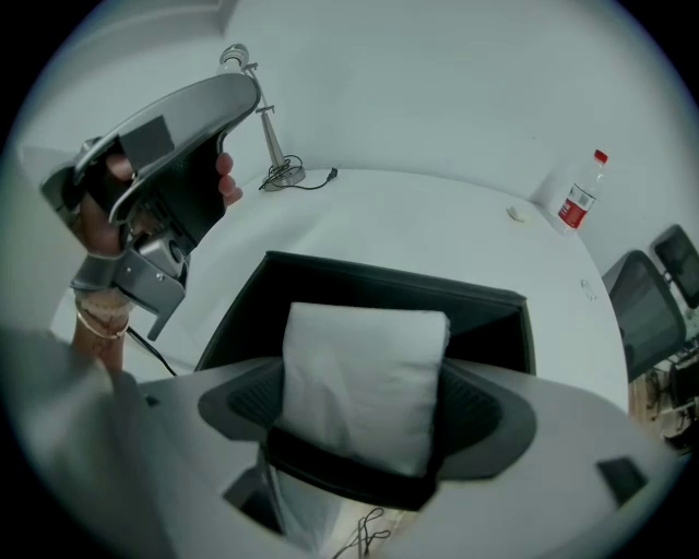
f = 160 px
[request] Is the spot at 487,320 more than 60 millimetres from where the picture was taken? Yes or no?
[reply] yes
[request] Estimate the distance from the camera to the spot at 352,240. Tell me briefly.
[reply] I'd say 277 millimetres.
[request] Report the depth value at the spot at 345,336. Tell me briefly.
[reply] Approximately 75 millimetres.
[request] Tell me how far into the scene the spot at 238,253 sits, measured from the camera. Tell me briefly.
[reply] Estimated at 301 millimetres.
[request] For this image, determine the depth of the spot at 215,259. Tell me briefly.
[reply] 304 millimetres from the camera.
[request] Tell me how far it is between the spot at 352,240 and the spot at 238,253. Tell me briefly.
[reply] It comes to 238 millimetres.
[request] Which is closer to the camera if you compare the spot at 462,233 and the spot at 419,194? Tell me briefly.
[reply] Going with the spot at 462,233.
